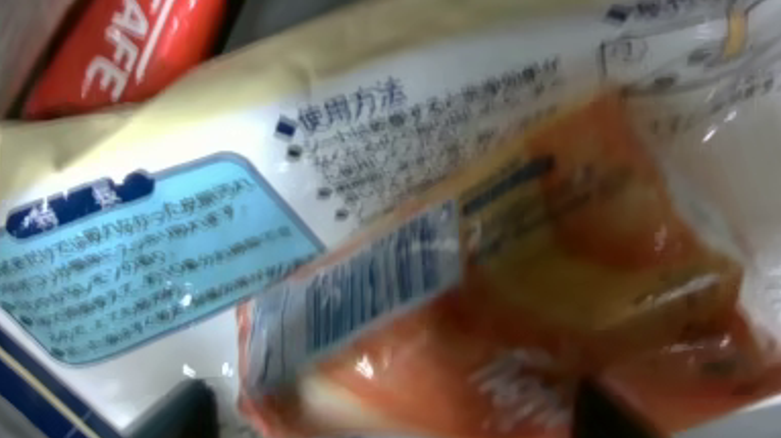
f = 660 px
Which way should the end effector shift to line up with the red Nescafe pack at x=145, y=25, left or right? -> left
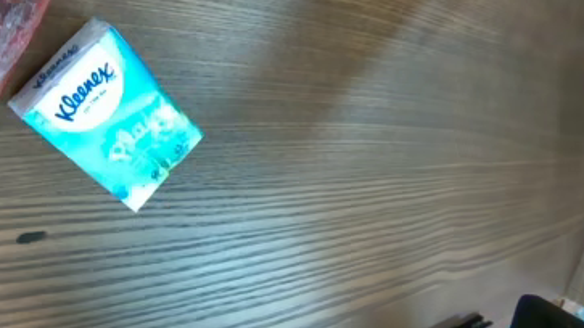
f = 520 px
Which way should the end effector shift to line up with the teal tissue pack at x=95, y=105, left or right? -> left
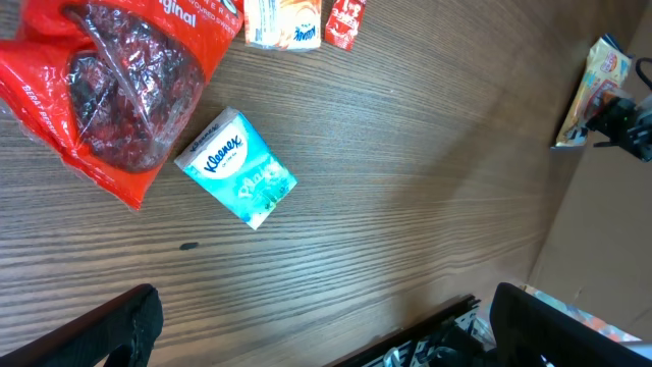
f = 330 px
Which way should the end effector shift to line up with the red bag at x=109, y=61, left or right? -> left
